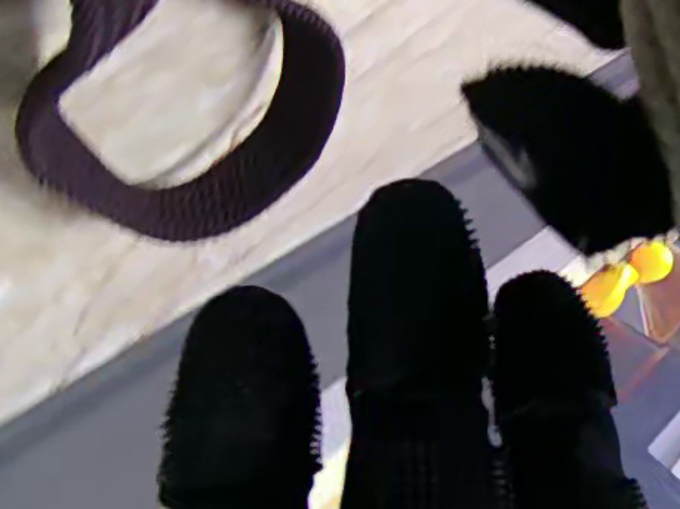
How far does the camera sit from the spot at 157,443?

444mm.

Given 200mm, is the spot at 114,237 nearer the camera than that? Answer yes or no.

No.

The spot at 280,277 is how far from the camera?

513mm.

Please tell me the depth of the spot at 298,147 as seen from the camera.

341mm.

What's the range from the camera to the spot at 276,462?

111mm.

